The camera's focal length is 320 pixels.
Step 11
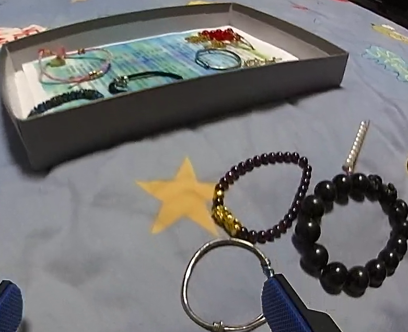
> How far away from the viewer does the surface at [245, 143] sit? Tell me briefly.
Looks like 20.9 cm.
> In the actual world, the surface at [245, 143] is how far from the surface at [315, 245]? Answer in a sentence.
They're about 8.1 cm apart.
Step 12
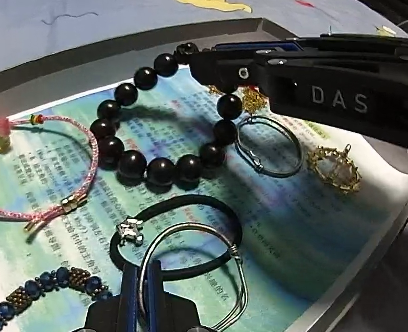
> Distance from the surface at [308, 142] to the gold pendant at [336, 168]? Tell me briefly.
roughly 2.7 cm
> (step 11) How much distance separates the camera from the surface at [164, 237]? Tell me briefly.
About 15.4 cm from the camera.
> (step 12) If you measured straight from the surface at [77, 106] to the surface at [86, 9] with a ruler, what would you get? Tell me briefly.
Looks like 17.8 cm.
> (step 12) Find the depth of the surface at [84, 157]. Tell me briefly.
About 16.2 cm from the camera.
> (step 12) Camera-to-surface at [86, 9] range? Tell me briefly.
29.9 cm or so.
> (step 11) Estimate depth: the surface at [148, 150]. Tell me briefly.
Roughly 19.2 cm.
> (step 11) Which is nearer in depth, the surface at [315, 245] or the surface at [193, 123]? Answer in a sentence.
It looks like the surface at [315, 245] is nearer.
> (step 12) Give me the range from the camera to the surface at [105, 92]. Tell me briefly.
Close to 20.2 cm.
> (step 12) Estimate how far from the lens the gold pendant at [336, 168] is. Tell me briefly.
20.3 cm.
